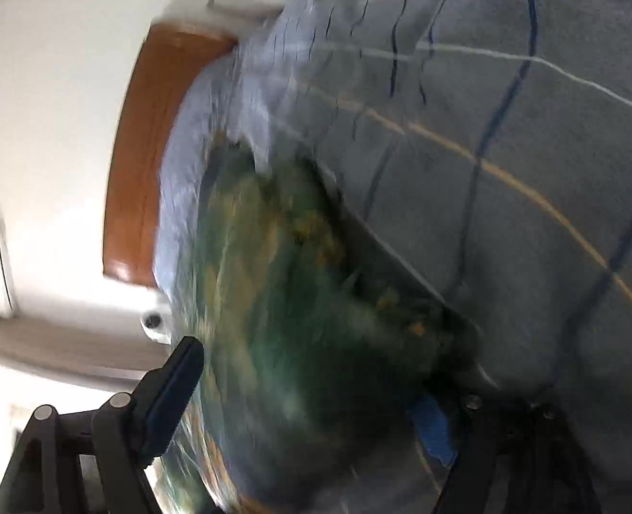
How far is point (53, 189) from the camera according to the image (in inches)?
54.07

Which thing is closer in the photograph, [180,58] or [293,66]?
[293,66]

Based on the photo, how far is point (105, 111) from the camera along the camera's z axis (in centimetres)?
129.2

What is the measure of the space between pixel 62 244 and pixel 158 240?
96.1 centimetres

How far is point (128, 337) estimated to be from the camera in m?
2.16

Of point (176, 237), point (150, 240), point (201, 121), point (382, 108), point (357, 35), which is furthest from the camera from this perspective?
point (150, 240)

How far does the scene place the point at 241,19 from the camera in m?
1.29

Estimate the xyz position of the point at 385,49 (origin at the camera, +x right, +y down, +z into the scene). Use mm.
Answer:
(36, -102, 117)

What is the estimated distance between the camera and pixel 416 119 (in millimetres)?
97

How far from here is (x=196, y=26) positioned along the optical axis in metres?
1.15

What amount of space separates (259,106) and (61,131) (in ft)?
6.13

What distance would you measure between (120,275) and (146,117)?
111.2cm

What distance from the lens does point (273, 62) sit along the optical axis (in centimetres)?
31.6

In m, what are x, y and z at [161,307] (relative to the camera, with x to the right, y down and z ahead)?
(-1.239, 0.413, 2.122)

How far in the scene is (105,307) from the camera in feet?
6.42

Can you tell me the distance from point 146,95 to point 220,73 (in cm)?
54.9

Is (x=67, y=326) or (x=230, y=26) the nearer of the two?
(x=230, y=26)

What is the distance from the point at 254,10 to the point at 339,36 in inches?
63.58

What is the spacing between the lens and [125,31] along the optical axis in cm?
107.2

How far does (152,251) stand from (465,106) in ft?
6.54

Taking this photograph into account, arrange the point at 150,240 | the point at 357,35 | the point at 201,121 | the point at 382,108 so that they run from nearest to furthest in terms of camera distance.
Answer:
1. the point at 382,108
2. the point at 357,35
3. the point at 201,121
4. the point at 150,240

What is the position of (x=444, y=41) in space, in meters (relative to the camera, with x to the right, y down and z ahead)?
(0.051, -0.081, 0.082)

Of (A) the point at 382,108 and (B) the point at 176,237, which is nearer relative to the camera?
(A) the point at 382,108
